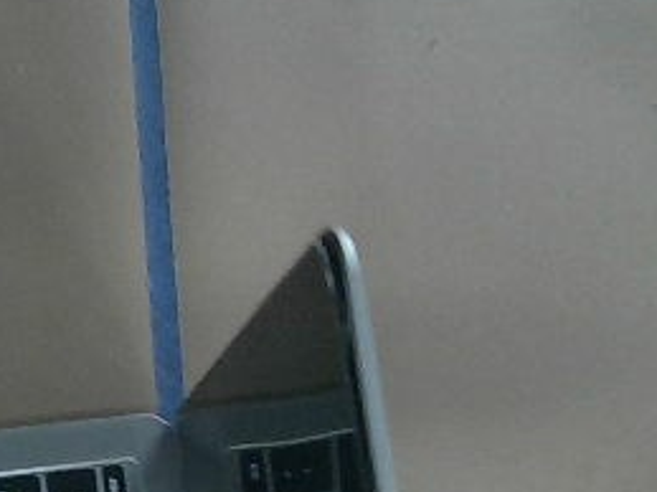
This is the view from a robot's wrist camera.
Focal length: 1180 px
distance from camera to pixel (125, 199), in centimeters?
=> 40.9 centimeters
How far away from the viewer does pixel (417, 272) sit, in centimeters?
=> 43.7 centimeters
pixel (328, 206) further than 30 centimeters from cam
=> yes
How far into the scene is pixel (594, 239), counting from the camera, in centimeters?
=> 46.4 centimeters
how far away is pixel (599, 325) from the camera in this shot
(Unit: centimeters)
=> 45.5 centimeters
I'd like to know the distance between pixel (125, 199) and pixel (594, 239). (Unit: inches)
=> 7.0 inches
